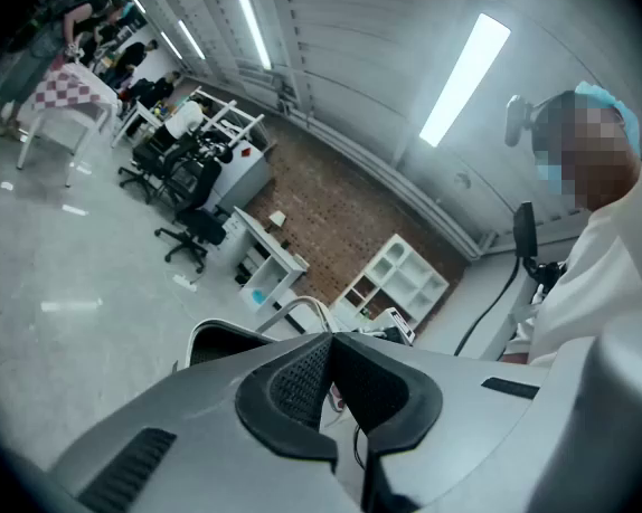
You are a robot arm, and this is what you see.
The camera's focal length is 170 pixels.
Point (249,174) is how far from the camera? A rough figure will do.
7 ft
Need depth of point (450,288) from the camera. A rough figure will do.
7 ft
What is the distance between the camera and point (291,324)? A rough figure will do.
8 ft
What distance is point (252,203) from the camera at? A rough figure will do.
9 ft
